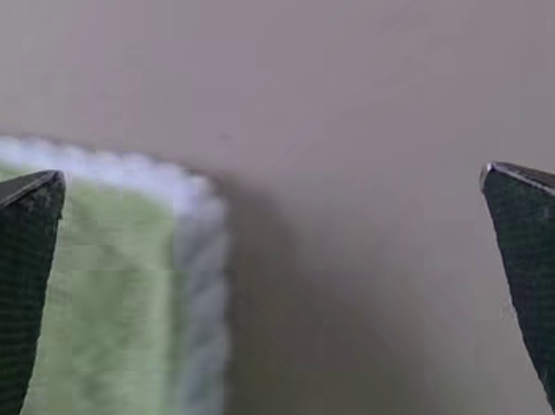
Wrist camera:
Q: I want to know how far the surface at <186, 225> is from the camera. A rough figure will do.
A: 0.12 m.
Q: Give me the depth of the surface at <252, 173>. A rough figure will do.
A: 0.13 m.
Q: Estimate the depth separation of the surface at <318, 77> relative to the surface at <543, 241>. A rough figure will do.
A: 0.05 m.
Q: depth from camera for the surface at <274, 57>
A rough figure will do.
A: 0.15 m.
